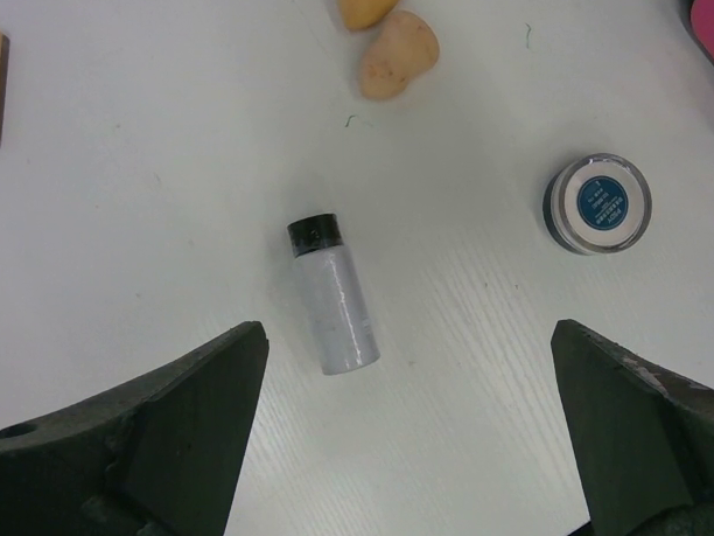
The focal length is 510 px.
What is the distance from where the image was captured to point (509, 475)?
12.49 inches

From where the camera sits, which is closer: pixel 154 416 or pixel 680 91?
pixel 154 416

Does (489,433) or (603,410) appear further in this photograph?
(489,433)

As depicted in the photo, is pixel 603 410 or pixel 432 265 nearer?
pixel 603 410

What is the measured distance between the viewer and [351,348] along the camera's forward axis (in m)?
0.289

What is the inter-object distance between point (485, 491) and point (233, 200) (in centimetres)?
24.4

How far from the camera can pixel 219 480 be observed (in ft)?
0.386

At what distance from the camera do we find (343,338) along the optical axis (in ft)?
0.949

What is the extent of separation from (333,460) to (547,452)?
5.50 inches

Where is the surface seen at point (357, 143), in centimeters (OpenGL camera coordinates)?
(0.1, 8.0, -32.5)

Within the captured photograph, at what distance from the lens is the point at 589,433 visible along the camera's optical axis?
11.5 centimetres

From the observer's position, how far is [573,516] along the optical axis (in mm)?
317

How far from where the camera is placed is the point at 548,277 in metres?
0.324

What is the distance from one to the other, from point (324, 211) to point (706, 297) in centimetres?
26.9

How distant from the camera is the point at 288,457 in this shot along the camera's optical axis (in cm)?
31.5

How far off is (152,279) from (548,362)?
255mm

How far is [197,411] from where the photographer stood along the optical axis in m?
0.106

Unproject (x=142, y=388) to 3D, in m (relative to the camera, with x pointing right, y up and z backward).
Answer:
(-0.040, -0.023, -0.099)

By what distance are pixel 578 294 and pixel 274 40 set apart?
258mm

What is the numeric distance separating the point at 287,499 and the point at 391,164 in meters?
0.218

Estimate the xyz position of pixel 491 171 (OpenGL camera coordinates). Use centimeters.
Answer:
(9.0, 6.4, -32.6)
